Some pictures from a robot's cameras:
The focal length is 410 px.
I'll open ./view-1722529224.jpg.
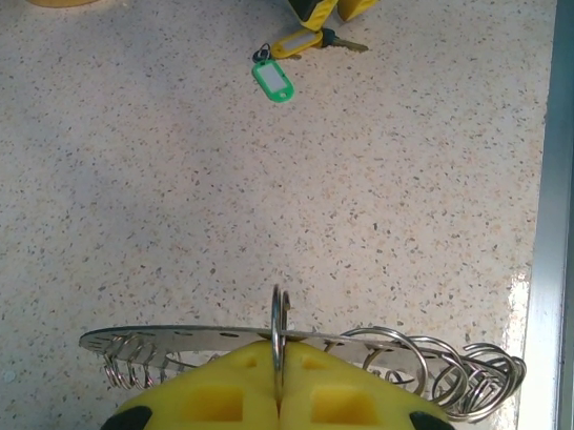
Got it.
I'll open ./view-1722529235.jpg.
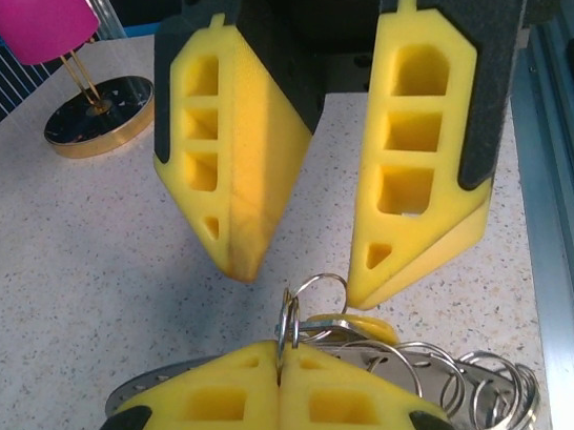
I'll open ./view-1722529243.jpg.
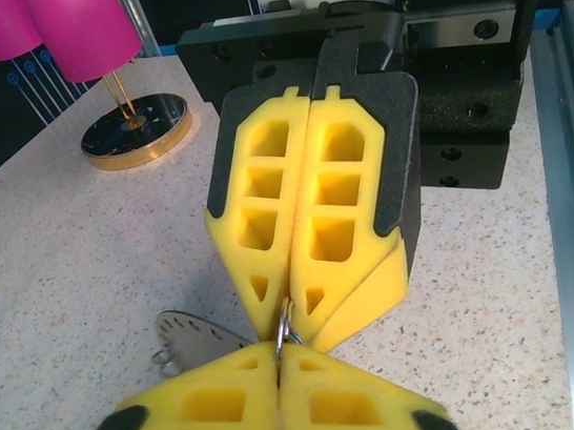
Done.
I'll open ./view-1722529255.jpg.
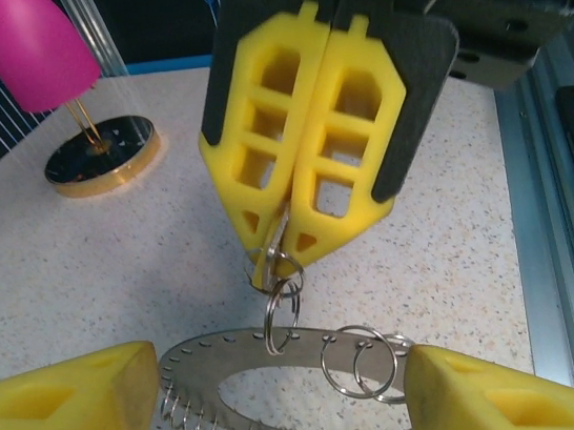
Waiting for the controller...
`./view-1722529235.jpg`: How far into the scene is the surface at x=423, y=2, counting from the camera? Depth: 7.9 centimeters.
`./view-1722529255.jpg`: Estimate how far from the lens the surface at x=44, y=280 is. Approximately 40.9 centimeters.
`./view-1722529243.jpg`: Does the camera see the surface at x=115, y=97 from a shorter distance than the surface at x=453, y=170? No.
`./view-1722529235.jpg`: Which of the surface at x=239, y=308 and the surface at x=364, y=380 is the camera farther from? Farther: the surface at x=239, y=308
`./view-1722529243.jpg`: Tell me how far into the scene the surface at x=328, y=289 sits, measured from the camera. Estimated at 9.4 centimeters.
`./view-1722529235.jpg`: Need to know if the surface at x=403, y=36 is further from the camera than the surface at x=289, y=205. No.
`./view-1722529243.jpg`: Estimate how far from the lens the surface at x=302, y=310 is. About 9.5 centimeters.
